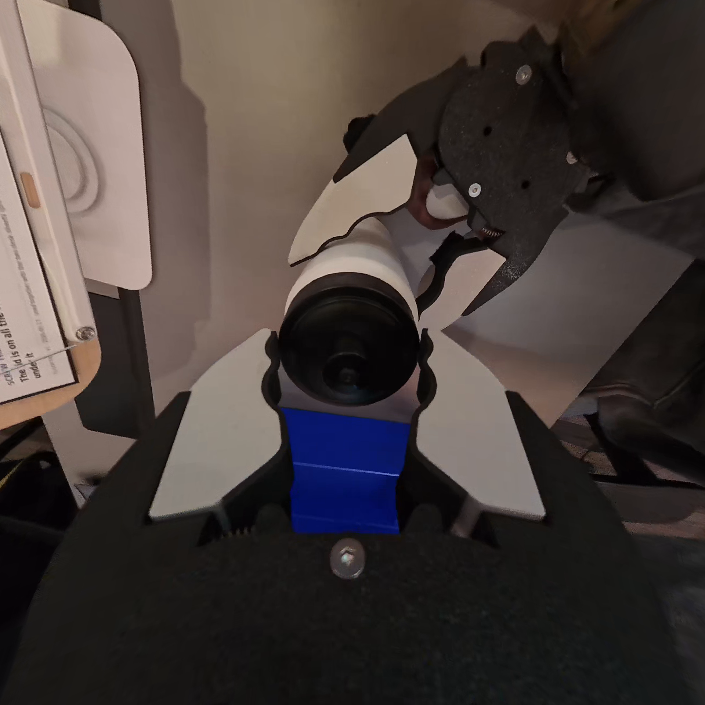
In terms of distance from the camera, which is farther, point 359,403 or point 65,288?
point 65,288

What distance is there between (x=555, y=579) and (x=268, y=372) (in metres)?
0.084

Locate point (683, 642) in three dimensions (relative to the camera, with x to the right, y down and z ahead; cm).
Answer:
(31.0, 27.2, 27.7)

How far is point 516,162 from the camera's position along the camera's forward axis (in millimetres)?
136

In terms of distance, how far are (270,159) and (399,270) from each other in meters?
0.208

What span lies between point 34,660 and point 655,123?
14.6cm

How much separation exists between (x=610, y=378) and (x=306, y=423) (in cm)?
45.2

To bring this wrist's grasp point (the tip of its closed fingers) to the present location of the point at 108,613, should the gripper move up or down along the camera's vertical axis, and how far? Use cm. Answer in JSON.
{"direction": "down", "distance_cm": 5.0}

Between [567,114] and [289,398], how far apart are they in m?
0.391

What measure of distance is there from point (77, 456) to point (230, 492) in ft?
2.171

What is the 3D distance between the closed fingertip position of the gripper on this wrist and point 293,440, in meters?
0.274

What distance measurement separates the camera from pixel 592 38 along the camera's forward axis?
2.69 inches

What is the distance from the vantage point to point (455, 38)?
22.9 cm

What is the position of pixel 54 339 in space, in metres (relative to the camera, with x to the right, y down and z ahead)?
(-0.226, -0.010, 0.224)

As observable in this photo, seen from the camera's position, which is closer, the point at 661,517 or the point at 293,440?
the point at 293,440

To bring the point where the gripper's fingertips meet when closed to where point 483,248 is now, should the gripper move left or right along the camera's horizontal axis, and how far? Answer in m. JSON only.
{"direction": "right", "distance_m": 0.072}

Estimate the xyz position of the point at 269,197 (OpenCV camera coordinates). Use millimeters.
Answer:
(-82, -153, 293)

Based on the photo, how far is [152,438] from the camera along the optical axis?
0.075m

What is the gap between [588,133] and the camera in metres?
0.079

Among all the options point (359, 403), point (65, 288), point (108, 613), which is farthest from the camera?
point (65, 288)

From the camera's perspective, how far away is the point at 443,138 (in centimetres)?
13.3

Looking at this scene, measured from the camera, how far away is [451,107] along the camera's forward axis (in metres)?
0.127

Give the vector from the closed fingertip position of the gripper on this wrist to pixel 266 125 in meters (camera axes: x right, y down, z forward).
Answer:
(-0.076, -0.192, 0.120)

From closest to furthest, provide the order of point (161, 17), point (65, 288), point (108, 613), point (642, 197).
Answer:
1. point (108, 613)
2. point (642, 197)
3. point (65, 288)
4. point (161, 17)

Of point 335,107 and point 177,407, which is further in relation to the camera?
point 335,107

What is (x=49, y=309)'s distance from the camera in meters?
0.213

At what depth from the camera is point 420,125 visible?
0.135 meters
